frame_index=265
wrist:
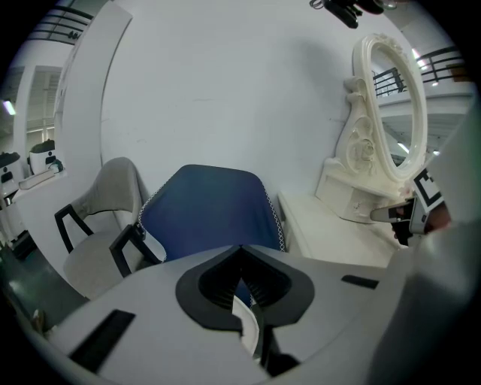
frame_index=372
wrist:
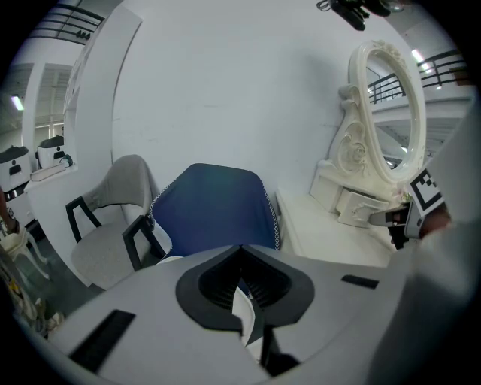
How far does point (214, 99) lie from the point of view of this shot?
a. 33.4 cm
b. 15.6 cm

a

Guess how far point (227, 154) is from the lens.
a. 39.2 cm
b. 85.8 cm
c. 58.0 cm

a

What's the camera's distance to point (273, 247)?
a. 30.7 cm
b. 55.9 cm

a

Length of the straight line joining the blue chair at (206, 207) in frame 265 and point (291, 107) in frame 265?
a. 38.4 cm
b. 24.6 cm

a

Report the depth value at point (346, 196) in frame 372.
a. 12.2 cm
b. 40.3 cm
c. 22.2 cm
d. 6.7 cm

c

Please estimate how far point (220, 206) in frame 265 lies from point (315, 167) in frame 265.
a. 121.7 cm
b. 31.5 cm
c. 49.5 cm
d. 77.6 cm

b

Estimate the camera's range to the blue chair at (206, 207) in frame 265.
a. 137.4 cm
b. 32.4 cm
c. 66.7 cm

b

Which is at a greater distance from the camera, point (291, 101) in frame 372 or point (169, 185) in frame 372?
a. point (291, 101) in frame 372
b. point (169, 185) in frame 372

b

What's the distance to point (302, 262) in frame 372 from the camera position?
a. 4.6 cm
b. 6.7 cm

b

